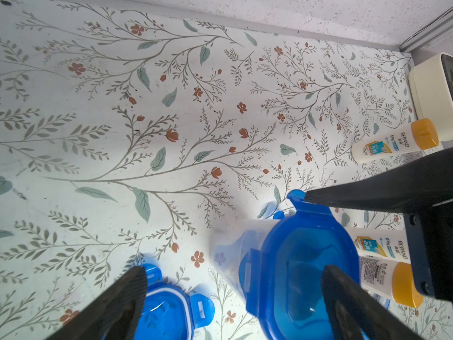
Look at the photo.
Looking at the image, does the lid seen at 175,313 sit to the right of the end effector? no
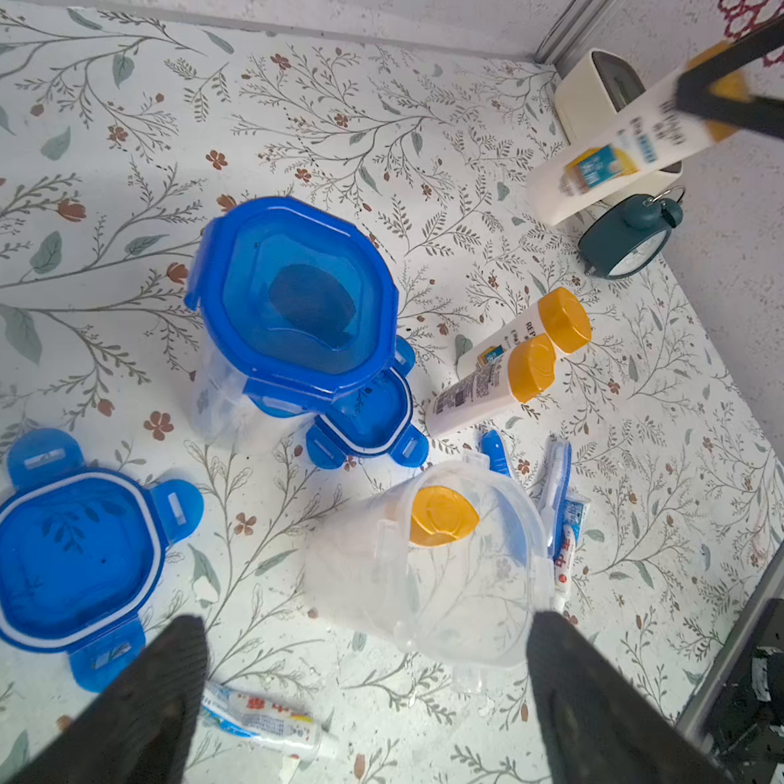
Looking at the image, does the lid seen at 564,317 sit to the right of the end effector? yes
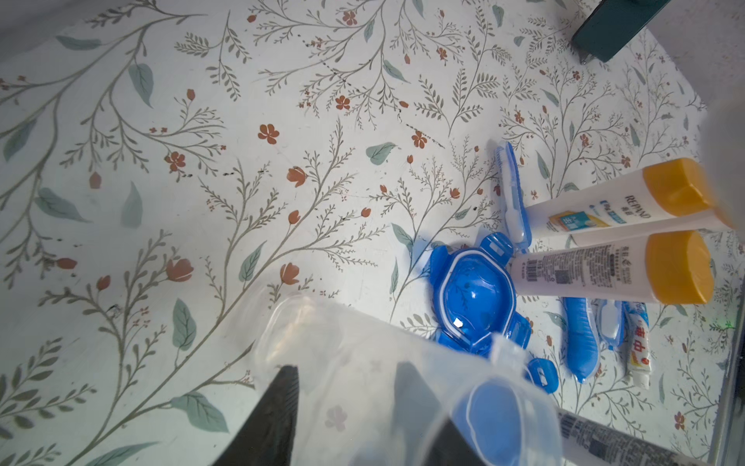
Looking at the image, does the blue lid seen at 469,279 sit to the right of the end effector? yes
